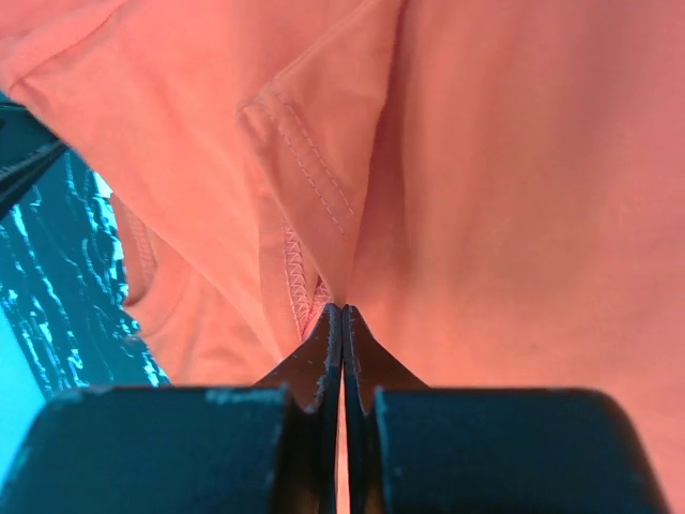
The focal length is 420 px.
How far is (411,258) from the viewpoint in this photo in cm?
16.3

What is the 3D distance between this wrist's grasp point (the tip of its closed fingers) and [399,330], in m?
0.04

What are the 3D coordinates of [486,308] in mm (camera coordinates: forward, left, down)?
(156, -52, 18)

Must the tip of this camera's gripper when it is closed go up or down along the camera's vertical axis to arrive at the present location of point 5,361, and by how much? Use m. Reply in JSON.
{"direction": "down", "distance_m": 0.089}

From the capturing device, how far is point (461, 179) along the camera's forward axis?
14.3cm

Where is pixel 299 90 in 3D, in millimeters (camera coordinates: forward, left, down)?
(142, 16, -58)

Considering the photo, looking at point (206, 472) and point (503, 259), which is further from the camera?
point (503, 259)

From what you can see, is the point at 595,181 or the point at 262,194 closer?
the point at 595,181

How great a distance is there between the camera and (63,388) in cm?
39.8

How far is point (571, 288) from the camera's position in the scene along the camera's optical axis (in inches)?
5.45

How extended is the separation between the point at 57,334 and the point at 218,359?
0.706 feet

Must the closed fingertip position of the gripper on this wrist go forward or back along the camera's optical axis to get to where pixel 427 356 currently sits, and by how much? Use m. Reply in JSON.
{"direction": "forward", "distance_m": 0.027}

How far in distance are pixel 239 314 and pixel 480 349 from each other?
0.12 m

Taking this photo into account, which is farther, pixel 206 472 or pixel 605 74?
pixel 605 74

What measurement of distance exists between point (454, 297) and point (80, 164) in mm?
234

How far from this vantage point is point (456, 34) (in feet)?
0.42

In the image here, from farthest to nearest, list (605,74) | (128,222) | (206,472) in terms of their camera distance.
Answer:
(128,222) → (605,74) → (206,472)

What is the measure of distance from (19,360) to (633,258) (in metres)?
0.53

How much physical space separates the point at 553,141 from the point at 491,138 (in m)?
0.02

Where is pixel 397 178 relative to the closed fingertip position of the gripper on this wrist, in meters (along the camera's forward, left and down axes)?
(0.005, -0.020, -0.050)

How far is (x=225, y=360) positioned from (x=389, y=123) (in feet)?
0.53

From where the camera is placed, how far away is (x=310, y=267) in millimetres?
155

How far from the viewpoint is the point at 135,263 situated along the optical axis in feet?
0.83

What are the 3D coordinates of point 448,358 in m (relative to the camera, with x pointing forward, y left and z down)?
(0.171, -0.042, 0.039)

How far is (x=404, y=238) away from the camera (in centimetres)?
16.2

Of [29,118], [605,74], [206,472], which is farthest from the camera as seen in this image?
[29,118]

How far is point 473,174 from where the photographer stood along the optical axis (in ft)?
0.46
